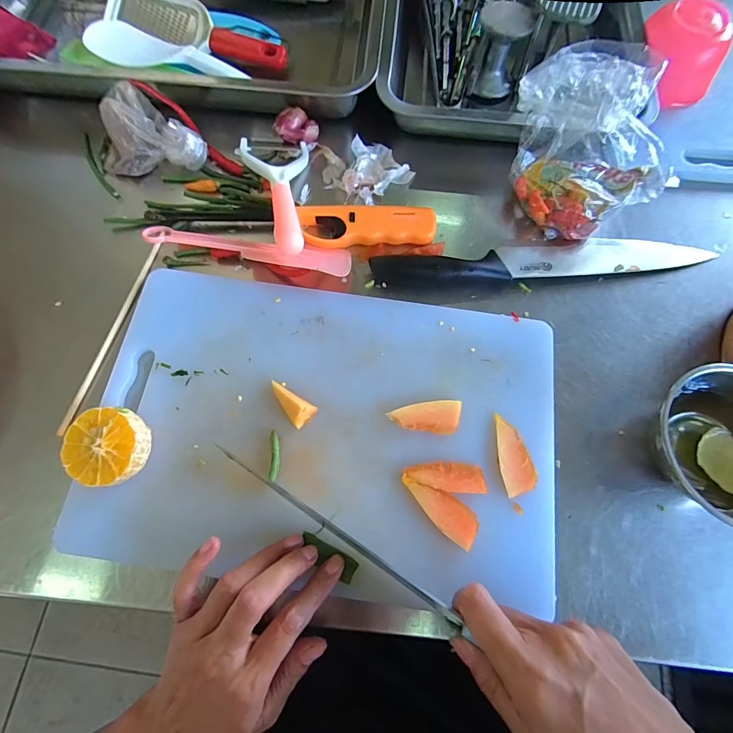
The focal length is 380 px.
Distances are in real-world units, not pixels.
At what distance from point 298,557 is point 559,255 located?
333 millimetres

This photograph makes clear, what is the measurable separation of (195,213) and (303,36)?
0.28 metres

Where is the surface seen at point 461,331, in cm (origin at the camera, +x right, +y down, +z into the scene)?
(8.0, -3.0, 31.6)

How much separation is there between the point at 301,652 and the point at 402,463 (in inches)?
5.31

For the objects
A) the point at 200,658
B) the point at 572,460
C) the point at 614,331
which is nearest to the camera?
the point at 200,658

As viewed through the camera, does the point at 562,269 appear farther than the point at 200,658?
Yes

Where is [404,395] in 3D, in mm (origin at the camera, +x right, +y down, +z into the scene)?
(30, 23, 297)

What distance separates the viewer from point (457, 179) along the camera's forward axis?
15.88 inches

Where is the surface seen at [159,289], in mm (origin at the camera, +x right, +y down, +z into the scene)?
(-180, -67, 327)

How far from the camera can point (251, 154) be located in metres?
0.37

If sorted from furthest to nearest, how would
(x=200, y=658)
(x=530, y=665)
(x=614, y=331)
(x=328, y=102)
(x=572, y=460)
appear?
(x=328, y=102)
(x=614, y=331)
(x=572, y=460)
(x=200, y=658)
(x=530, y=665)

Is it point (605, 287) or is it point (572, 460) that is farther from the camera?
point (605, 287)

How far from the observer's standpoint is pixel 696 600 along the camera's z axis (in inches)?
10.45

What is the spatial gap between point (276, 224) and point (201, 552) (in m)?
0.25

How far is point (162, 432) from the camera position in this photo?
286 millimetres

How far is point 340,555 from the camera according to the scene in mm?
260

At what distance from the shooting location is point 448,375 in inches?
11.91

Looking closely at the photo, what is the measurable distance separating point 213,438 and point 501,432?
0.22m

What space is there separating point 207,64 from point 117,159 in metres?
0.14

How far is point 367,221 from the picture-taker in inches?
13.37

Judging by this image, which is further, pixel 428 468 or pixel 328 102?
pixel 328 102

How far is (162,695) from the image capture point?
0.764ft

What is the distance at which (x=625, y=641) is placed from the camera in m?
0.26
